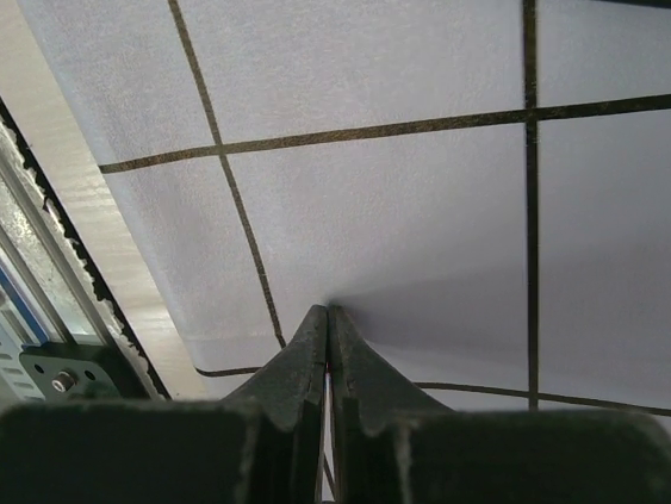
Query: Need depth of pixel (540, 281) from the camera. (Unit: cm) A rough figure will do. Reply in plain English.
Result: Relative to the camera, pixel (540, 281) sits at a depth of 12 centimeters.
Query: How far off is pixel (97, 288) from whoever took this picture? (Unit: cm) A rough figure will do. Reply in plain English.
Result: The distance between the lens and pixel (97, 288) is 19 centimeters.
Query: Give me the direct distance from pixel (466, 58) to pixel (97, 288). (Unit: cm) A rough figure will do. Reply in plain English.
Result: The direct distance between pixel (466, 58) and pixel (97, 288) works out to 17 centimeters.
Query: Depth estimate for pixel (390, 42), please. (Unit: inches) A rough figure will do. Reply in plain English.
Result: Pixel (390, 42) sits 4 inches from the camera.
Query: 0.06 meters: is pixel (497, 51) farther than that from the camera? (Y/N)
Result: Y.
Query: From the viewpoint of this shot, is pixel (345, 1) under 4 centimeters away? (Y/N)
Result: N.
